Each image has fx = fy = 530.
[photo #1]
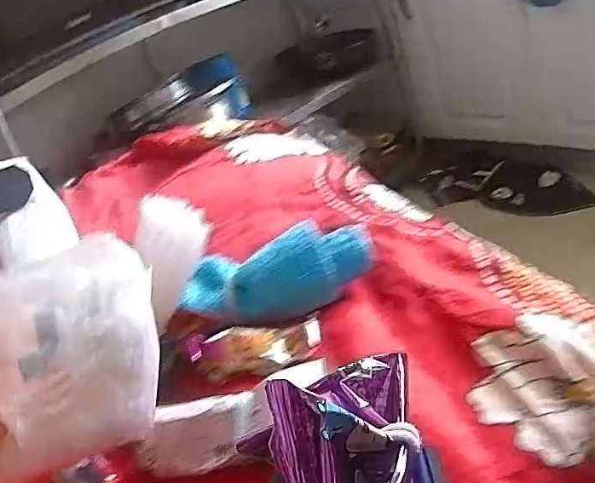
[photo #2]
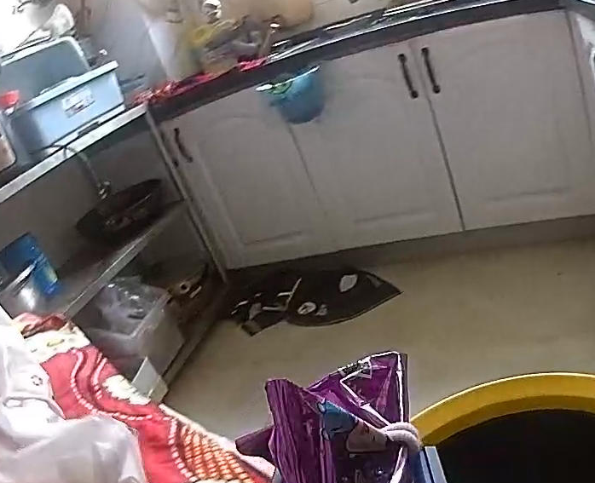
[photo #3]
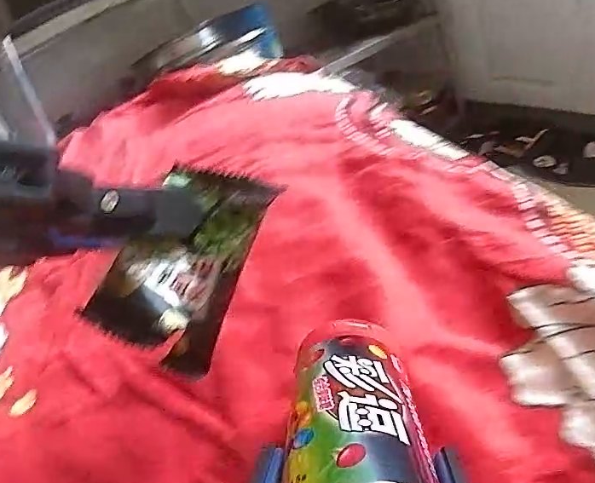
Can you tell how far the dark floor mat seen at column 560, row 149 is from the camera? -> around 134.7 centimeters
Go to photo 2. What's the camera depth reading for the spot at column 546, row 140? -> around 127.1 centimeters
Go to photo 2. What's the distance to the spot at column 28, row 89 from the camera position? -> around 150.5 centimeters
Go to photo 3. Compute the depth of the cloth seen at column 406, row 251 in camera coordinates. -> around 24.7 centimeters
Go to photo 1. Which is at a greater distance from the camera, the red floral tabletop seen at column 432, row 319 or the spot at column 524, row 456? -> the red floral tabletop seen at column 432, row 319
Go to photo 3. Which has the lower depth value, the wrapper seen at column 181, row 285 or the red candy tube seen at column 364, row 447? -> the red candy tube
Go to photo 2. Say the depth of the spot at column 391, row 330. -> around 137.6 centimeters
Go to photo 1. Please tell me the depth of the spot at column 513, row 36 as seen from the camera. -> around 131.9 centimeters
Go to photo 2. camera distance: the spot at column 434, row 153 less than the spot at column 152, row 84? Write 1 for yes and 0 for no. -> 1
